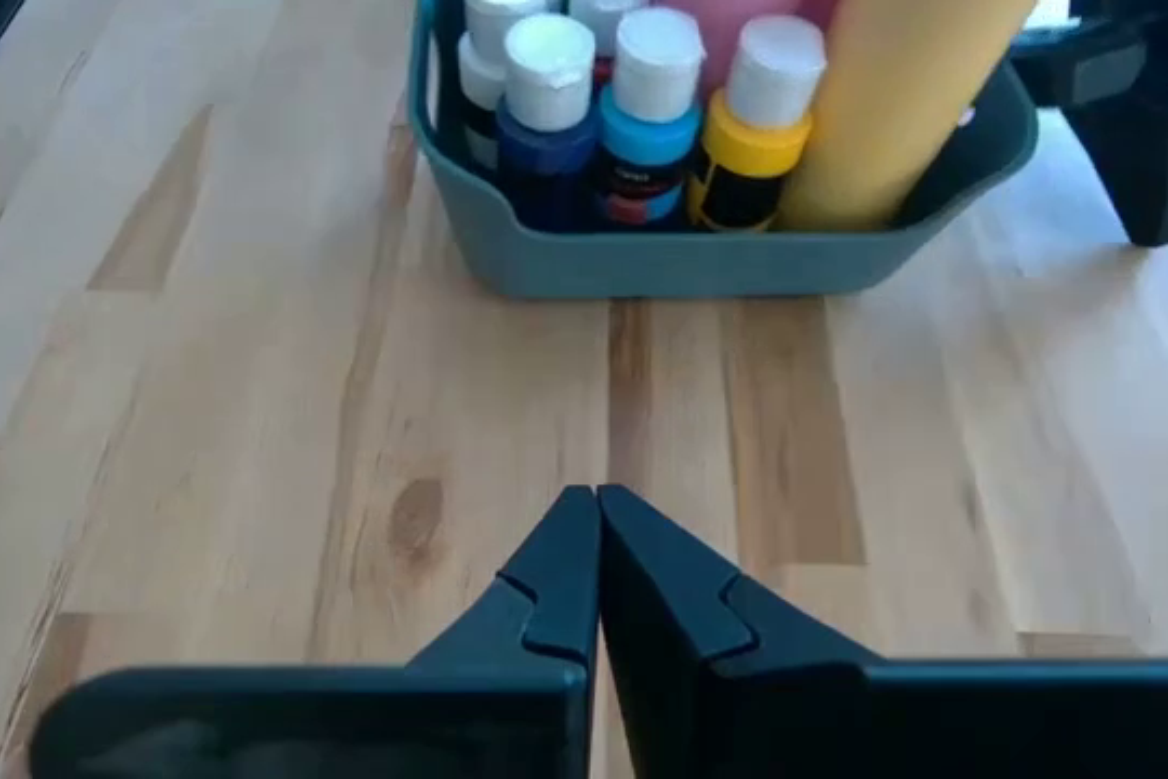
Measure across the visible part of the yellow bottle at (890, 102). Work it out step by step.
True span ≈ 4.7 cm
Edges: (830, 63), (946, 139)
Apparent span = √((946 − 830)² + (139 − 63)²) = 139 px
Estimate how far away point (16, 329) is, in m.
0.274
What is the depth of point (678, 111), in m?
0.236
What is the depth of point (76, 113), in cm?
33.4
